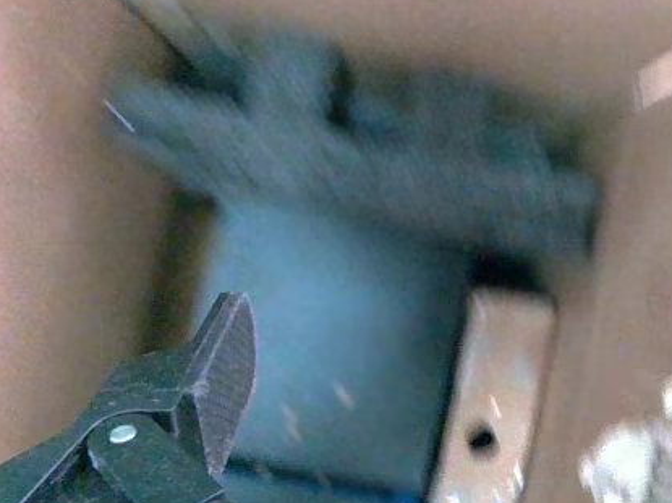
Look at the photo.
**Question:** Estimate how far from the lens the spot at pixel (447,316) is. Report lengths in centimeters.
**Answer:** 37.9 cm

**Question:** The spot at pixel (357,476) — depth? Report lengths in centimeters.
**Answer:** 39.0 cm

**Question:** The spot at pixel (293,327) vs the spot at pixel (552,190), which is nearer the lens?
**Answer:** the spot at pixel (552,190)

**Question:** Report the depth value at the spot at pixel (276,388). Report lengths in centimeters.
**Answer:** 39.4 cm

